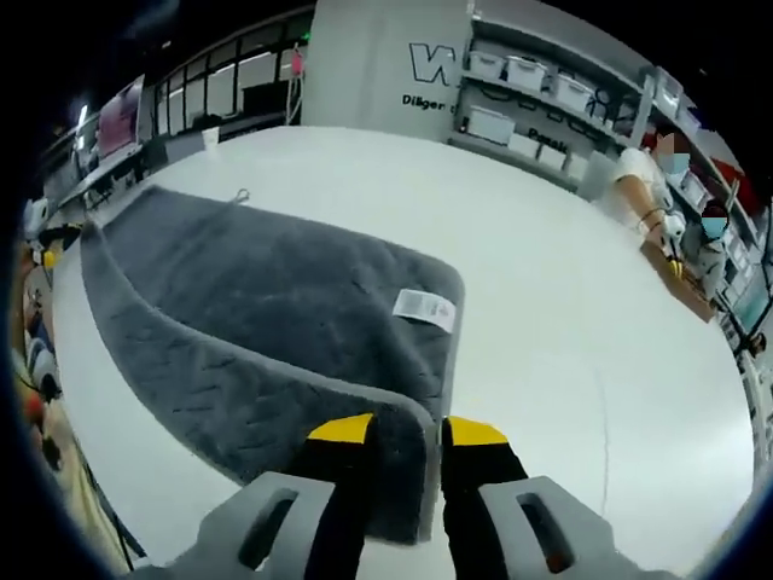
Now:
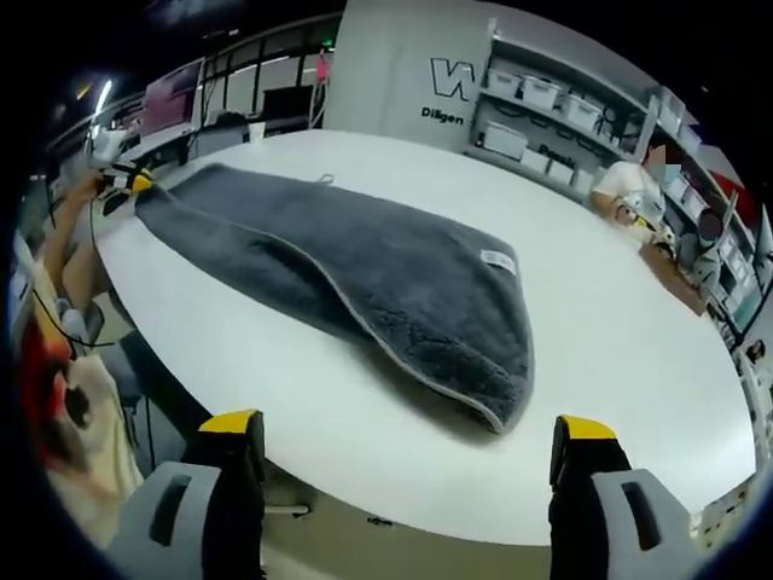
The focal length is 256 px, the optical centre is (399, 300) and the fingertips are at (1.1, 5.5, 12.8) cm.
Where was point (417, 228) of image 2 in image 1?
[314, 265]
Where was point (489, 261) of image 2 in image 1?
[406, 314]
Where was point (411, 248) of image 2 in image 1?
[290, 300]
